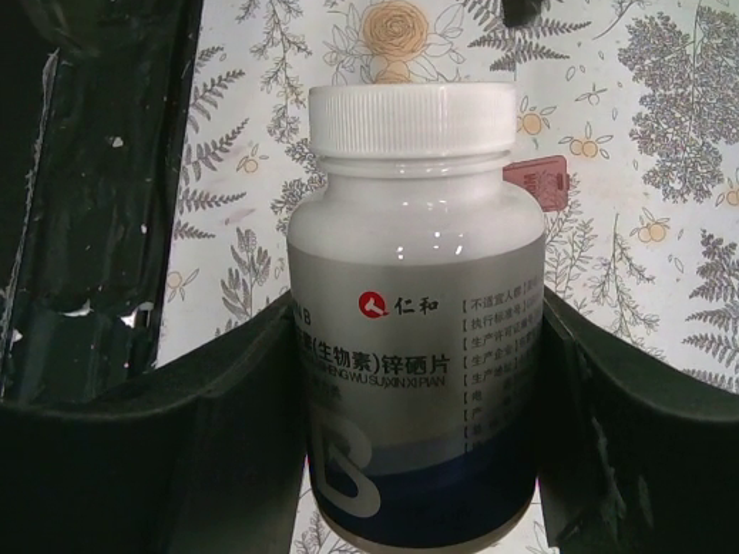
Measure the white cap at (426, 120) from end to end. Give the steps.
Actual size ≈ 3.7 cm
Edge pixels: (311, 123), (516, 119)
Apparent size = √((516 - 311)² + (123 - 119)²) = 205 px
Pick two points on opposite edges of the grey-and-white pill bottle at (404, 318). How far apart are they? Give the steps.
Actual size ≈ 4.6 cm
Edge pixels: (296, 318), (540, 318)
Apparent size = 540 - 296 = 244 px
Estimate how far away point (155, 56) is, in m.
0.321
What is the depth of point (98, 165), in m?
0.306
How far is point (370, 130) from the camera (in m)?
0.091
